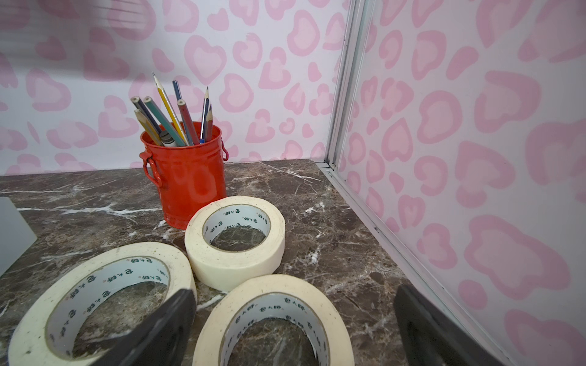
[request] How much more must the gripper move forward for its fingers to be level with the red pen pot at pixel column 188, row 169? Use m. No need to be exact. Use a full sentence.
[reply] The gripper's remaining advance to be level with the red pen pot at pixel column 188, row 169 is 0.16 m.
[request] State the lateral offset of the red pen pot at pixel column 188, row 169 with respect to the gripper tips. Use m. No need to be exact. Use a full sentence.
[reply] For the fingers to line up with the red pen pot at pixel column 188, row 169, the hand should shift 0.12 m to the left.
